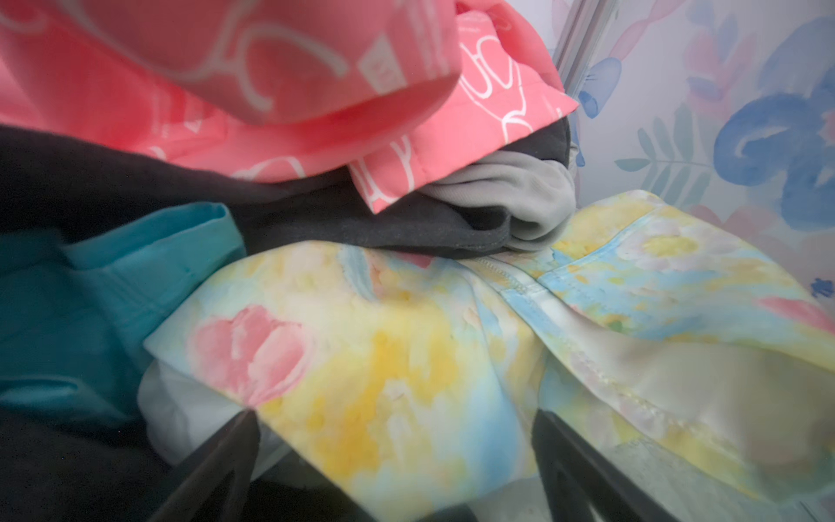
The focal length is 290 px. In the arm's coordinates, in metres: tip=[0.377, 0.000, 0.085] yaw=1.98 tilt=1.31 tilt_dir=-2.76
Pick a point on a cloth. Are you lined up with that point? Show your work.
Cloth: at (398, 361)
Going straight down, the gripper lands at: (393, 427)
Error right in the image ≈ 0.001 m
Error up in the image ≈ 0.014 m
Image right, in the arm's axes = (cos(yaw), sin(yaw)) = (cos(1.98), sin(1.98)) = (-0.398, 0.917)
Image up, in the arm's axes = (-sin(yaw), cos(yaw)) = (-0.917, -0.398)
Move = error right * image right + error up * image up = 0.001 * (-0.398, 0.917) + 0.014 * (-0.917, -0.398) = (-0.013, -0.005) m
New position = tip + move = (0.377, 0.000) + (-0.013, -0.005) = (0.364, -0.005) m
Length of the move = sqrt((-0.013)^2 + (-0.005)^2) = 0.014 m
Lined up (within 0.02 m)? 0.014 < 0.02, so yes
